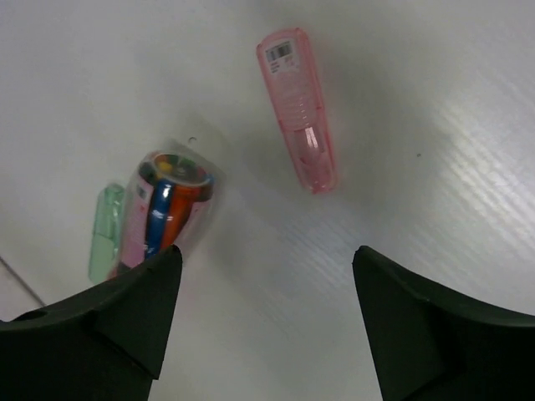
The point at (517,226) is 0 millimeters above the work surface.
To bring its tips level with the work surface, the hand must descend 51 millimeters.
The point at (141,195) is 42 millimeters above the work surface.
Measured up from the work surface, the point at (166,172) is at 33 millimeters.
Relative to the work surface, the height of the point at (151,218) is 43 millimeters.
